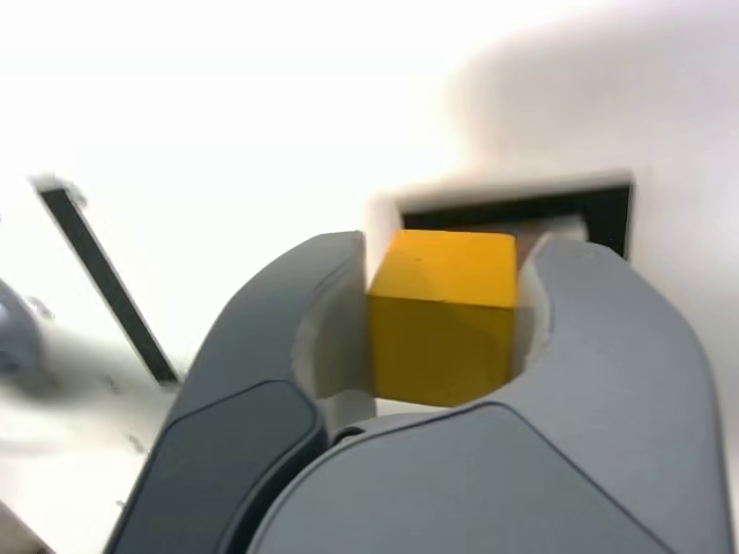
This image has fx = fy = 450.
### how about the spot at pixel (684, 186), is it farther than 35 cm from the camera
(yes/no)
no

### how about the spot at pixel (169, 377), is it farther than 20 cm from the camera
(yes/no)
yes

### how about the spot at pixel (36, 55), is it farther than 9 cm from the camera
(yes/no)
yes

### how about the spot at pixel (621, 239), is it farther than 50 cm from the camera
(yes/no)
no

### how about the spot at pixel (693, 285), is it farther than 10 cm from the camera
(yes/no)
yes

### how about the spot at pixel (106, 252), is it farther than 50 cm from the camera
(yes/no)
no

